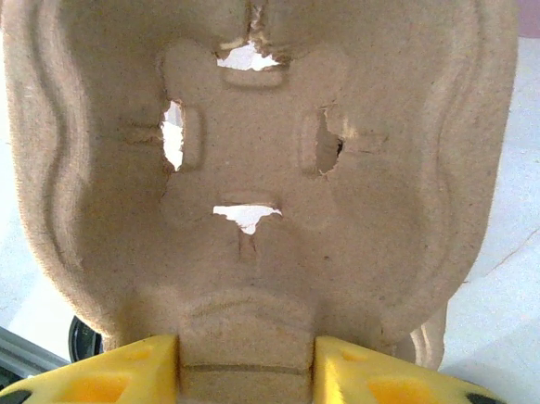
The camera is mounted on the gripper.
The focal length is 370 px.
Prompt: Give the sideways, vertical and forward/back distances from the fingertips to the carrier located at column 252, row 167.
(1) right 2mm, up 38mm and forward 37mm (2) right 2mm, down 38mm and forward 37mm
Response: 1

